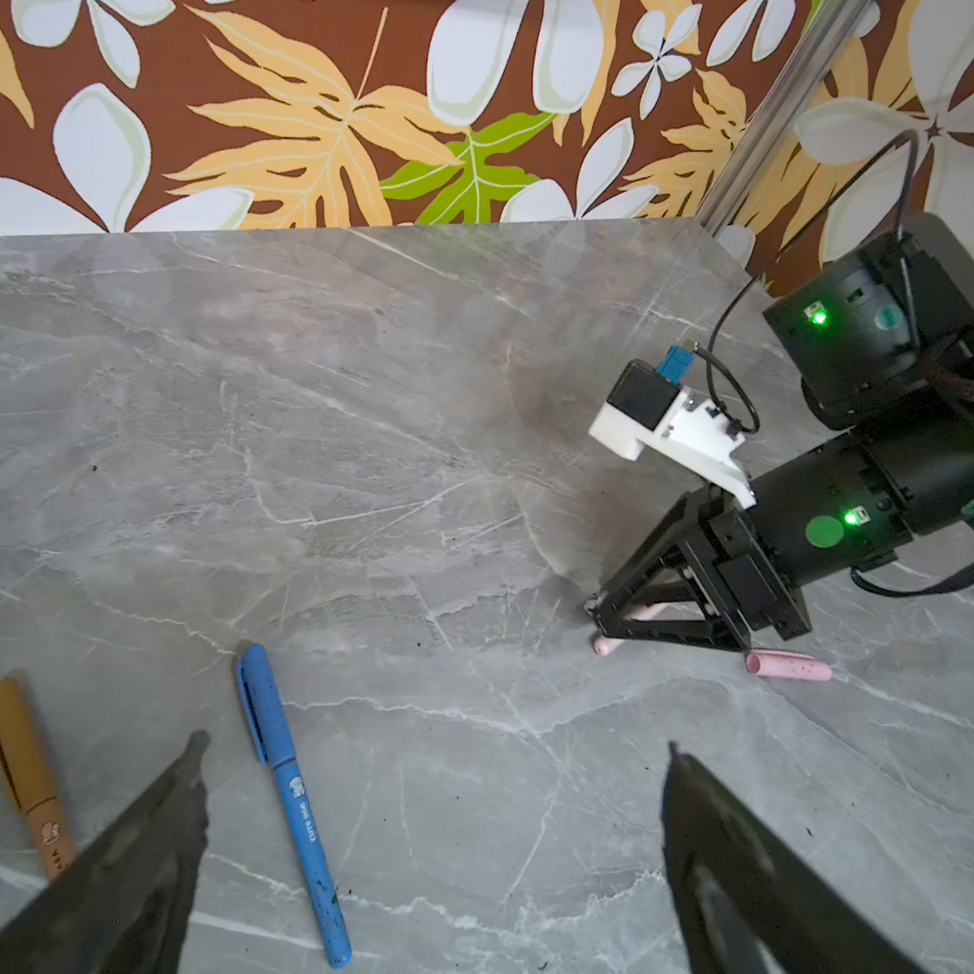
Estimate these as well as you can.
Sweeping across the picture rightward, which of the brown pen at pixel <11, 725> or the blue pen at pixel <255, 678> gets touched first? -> the brown pen
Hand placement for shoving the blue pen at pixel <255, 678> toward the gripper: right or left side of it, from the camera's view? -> left
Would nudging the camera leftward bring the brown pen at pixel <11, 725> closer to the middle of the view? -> yes
